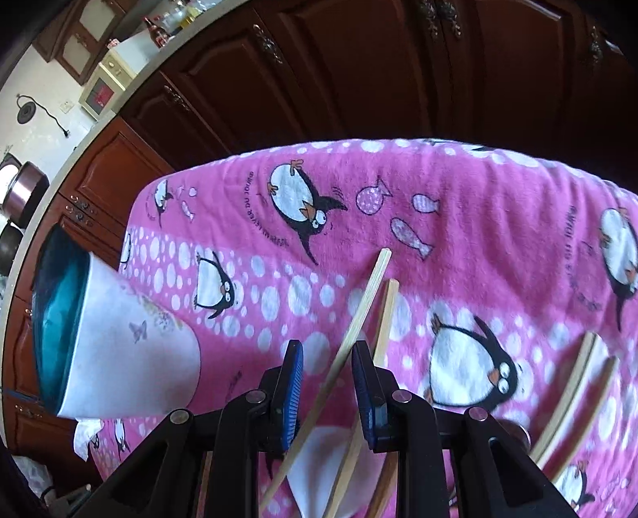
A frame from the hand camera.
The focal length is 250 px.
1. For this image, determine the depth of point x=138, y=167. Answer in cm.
Close to 86.2 cm.
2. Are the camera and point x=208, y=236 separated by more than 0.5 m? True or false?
false
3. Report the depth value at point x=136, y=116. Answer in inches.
28.5 in, roughly.
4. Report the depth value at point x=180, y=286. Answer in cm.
Roughly 21.2 cm.
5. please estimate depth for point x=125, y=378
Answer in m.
The camera is 0.104 m from point x=125, y=378.
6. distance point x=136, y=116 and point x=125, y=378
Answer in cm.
Looks like 112.7 cm.
